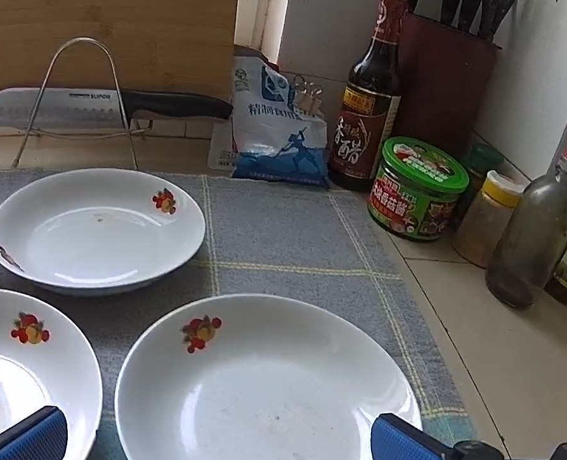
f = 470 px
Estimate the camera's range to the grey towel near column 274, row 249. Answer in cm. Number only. 43.8
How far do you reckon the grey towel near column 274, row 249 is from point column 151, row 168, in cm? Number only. 19.2
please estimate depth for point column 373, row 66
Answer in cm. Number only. 51.9
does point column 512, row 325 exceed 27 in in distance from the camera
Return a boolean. false
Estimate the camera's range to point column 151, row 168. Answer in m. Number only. 0.531
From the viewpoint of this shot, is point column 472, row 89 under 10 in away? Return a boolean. false
